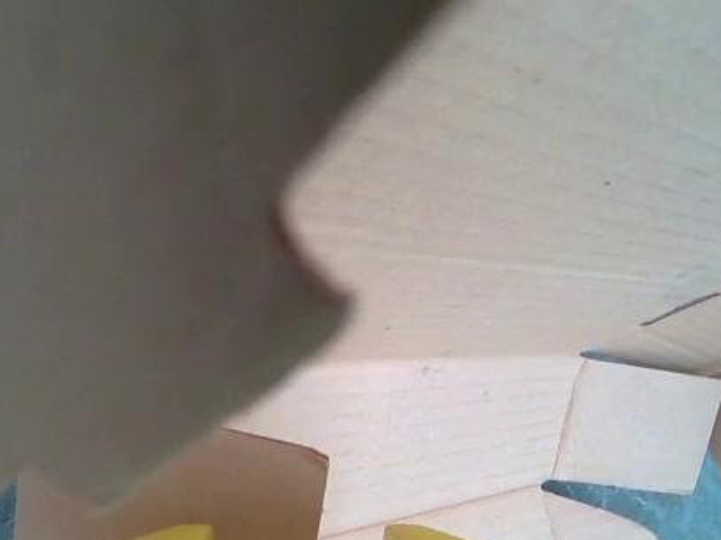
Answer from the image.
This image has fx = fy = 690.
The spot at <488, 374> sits 0.175m from the camera.
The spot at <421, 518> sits 0.171m from the camera.
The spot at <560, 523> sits 0.204m from the camera.
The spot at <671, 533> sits 0.225m from the camera.
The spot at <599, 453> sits 0.209m from the camera.
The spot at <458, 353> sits 0.163m from the camera.
